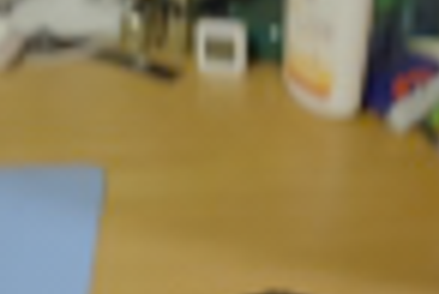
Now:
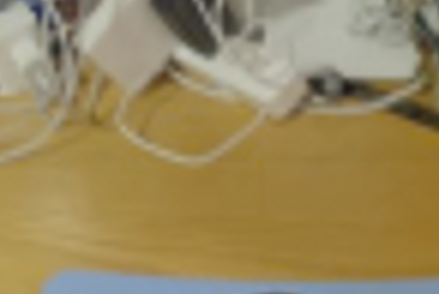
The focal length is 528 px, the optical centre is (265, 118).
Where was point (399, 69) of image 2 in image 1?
[106, 23]
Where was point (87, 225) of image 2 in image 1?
out of view
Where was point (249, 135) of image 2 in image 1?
out of view
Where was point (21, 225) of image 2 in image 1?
out of view
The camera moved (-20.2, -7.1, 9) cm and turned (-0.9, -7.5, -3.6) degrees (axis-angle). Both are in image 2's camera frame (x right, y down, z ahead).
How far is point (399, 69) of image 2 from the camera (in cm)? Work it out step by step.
Match in image 1: (106, 23)
Lens distortion: too large to triangulate
Depth: about 44.6 cm
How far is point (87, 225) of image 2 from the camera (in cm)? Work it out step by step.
Match in image 1: out of view, so can't triangulate
Depth: about 32.0 cm
